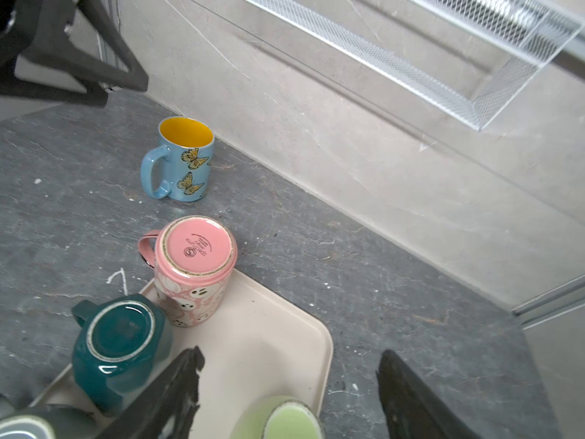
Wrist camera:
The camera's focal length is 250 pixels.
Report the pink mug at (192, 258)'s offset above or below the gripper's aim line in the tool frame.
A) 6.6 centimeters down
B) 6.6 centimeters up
A
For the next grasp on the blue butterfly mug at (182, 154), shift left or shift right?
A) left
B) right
A
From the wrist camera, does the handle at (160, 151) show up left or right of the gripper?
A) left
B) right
A
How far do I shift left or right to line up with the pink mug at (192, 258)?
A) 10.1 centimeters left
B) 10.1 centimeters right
A
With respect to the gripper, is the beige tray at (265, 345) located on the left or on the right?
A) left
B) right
A
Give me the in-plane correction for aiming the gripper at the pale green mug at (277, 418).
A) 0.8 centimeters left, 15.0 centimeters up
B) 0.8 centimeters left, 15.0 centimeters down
B
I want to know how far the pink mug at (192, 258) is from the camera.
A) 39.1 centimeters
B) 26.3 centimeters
B
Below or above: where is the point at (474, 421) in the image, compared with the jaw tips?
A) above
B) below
B
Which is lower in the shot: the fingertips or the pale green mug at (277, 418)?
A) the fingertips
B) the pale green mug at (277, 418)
B
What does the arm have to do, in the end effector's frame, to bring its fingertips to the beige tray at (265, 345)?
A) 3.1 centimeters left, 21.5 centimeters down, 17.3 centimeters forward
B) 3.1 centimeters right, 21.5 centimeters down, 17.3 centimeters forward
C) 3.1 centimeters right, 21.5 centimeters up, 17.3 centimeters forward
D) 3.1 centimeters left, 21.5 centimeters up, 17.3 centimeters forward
A
